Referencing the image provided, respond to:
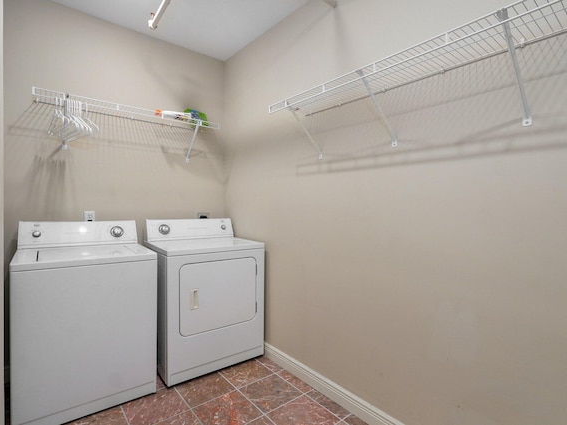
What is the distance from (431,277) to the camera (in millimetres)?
1448

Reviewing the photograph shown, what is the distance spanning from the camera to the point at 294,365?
2.21 metres

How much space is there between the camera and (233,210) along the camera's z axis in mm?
2950

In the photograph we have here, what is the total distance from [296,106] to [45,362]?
206 cm

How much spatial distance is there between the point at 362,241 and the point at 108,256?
151 cm

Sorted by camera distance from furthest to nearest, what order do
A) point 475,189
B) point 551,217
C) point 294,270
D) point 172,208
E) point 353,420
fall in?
point 172,208 → point 294,270 → point 353,420 → point 475,189 → point 551,217

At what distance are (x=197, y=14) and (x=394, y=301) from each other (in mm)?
2429

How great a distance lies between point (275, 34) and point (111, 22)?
4.23 feet

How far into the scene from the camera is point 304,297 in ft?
7.13

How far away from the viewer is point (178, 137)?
2824 mm

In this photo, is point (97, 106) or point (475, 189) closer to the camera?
point (475, 189)

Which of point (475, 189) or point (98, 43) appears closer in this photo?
point (475, 189)

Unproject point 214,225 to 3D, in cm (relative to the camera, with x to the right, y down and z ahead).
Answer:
(-62, 12, 280)

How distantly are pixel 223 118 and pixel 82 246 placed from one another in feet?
5.53

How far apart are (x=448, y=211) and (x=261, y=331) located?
1.73 m

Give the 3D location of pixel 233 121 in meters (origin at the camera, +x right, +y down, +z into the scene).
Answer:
(-0.47, -0.87, 2.93)

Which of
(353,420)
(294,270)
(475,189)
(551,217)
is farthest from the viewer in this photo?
(294,270)

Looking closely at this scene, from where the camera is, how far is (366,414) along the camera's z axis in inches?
67.4

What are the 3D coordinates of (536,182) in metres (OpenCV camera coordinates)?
(0.96, -0.11, 1.13)

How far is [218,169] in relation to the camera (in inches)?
120

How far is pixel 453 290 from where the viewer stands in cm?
137

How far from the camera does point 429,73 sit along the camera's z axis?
1.44 m

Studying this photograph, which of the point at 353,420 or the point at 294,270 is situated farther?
the point at 294,270
